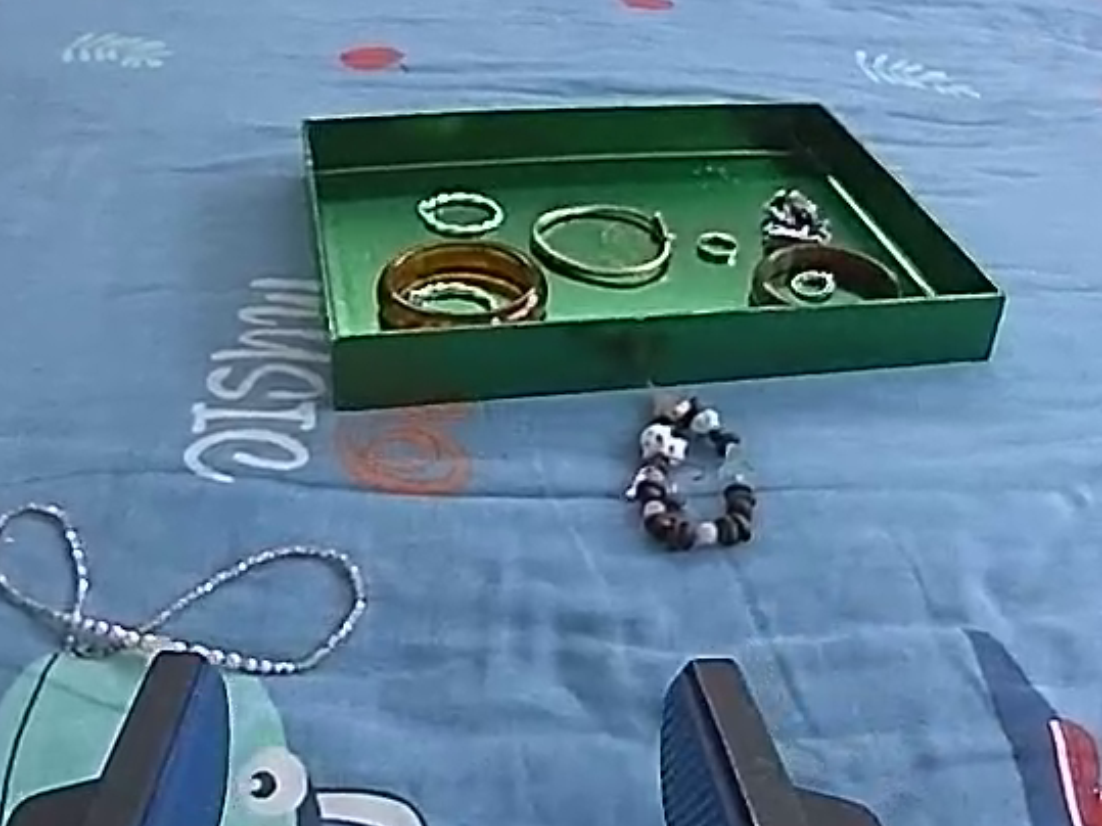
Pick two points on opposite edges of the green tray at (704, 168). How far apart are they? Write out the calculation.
True span ≈ 30.9 cm
Edge pixels: (320, 266), (934, 220)
Span in pixels = √((934 - 320)² + (266 - 220)²) = 616 px
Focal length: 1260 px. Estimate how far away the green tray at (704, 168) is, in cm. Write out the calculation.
Depth = focal length · true span / span in pixels = 1260 · 30.9 / 616 = 63.2 cm
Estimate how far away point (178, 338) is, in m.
0.55
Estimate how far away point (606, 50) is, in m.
0.85
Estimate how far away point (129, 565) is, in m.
0.43
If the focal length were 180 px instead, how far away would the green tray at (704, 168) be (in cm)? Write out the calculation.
Depth = focal length · true span / span in pixels = 180 · 30.9 / 616 = 9.0 cm
